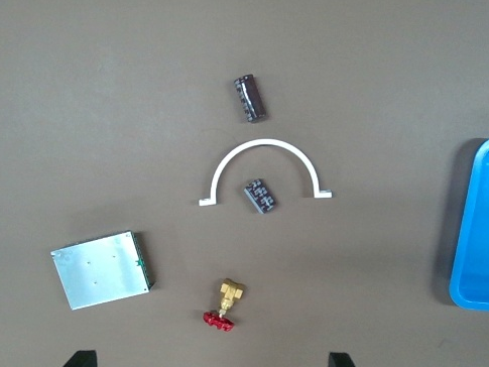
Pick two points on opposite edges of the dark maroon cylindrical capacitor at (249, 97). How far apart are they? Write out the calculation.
Real span: about 6.3 cm
Edge pixels: (242, 77), (258, 120)
Span in pixels = sqrt((258 - 242)^2 + (120 - 77)^2) = 46 px
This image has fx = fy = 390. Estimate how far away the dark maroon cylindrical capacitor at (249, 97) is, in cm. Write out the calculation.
Distance from the camera = focal length * real span / span in pixels = 390 * 6.3 / 46 = 53.4 cm
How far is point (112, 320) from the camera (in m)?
0.652
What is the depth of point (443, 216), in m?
0.606
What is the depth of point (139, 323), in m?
0.652
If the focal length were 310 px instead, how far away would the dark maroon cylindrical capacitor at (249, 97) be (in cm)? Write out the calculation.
Distance from the camera = focal length * real span / span in pixels = 310 * 6.3 / 46 = 42.5 cm
